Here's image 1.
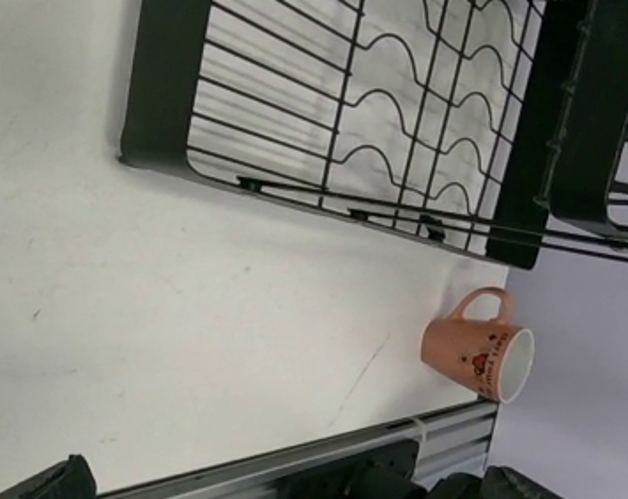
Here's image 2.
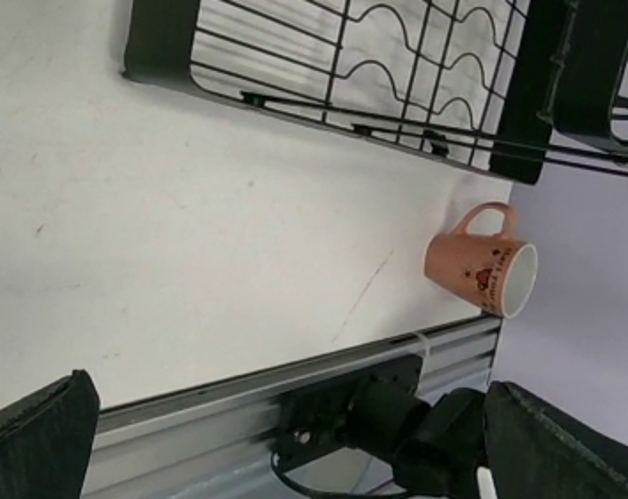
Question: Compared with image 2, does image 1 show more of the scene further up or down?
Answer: Up.

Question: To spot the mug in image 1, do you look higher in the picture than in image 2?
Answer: No.

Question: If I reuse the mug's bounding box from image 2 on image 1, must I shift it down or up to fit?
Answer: Down.

